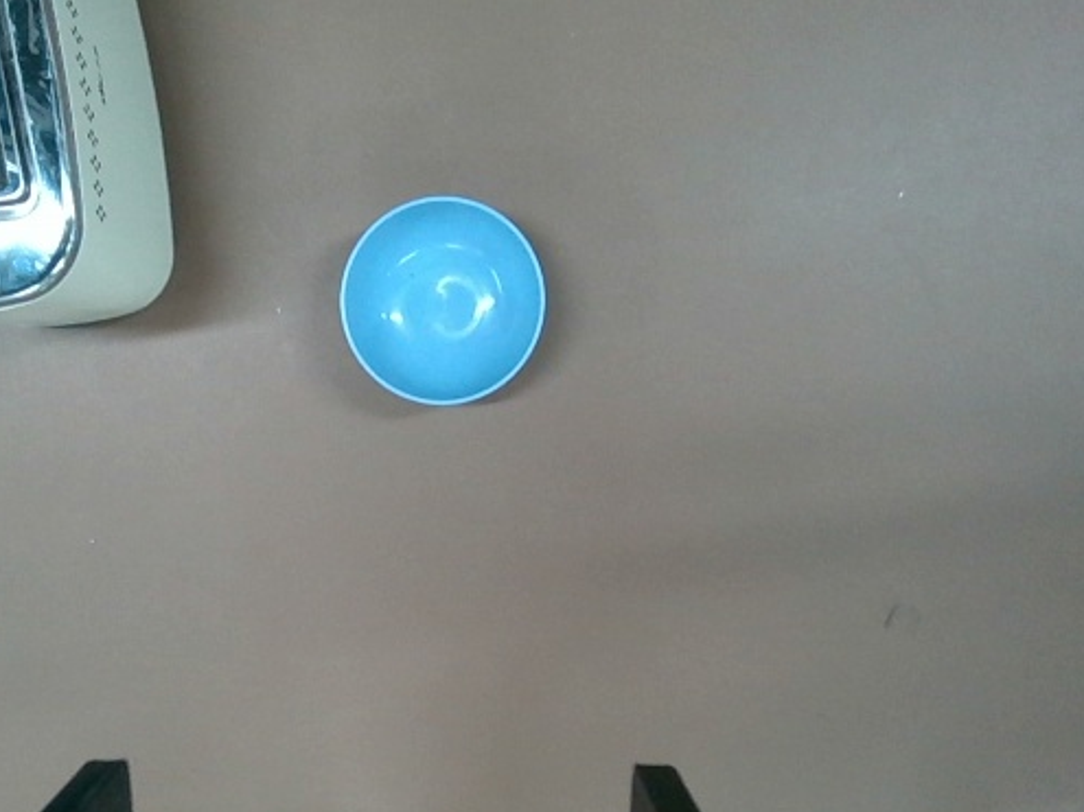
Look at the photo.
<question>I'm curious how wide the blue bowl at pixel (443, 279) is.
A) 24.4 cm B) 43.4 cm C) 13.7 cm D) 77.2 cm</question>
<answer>C</answer>
